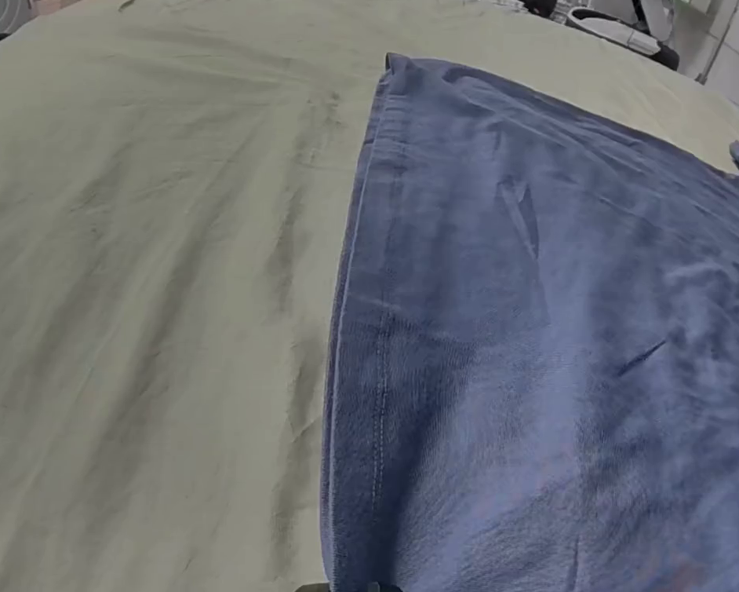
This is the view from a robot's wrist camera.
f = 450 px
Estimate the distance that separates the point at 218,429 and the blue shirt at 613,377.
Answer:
6.5 in
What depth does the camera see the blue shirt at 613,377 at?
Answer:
7.0 in
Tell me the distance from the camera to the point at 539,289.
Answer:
8.2 in
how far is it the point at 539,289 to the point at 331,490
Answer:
5.4 in
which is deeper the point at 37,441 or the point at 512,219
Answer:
the point at 512,219
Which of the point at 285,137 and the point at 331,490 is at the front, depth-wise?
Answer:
the point at 331,490
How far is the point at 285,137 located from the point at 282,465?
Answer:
8.5 in
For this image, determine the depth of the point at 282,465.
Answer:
5.4 in
